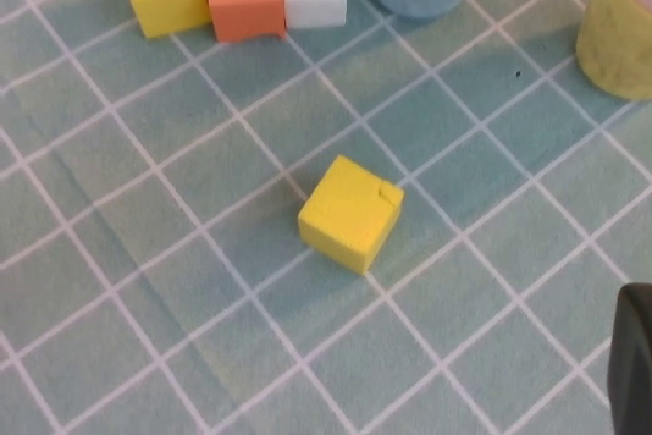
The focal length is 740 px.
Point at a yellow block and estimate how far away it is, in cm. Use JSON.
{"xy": [348, 218], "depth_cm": 33.4}
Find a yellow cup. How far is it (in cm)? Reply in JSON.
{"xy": [633, 55], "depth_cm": 36.9}
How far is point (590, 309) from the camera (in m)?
0.361
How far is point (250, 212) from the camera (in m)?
0.372
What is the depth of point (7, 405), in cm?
32.7
